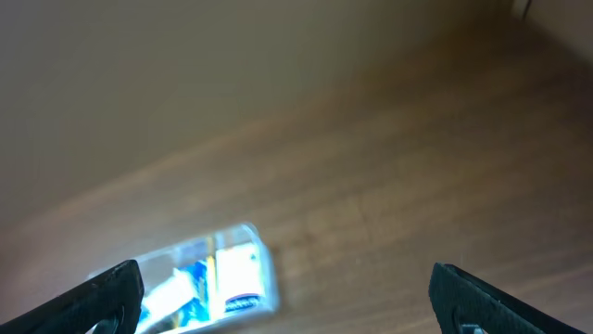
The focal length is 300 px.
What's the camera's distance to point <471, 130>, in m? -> 0.545 metres
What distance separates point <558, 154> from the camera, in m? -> 0.480 metres
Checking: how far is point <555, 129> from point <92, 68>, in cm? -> 79.9 centimetres
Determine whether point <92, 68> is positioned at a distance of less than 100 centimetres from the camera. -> yep
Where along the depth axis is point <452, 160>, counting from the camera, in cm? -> 52.6 centimetres
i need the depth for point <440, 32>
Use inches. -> 26.5 inches
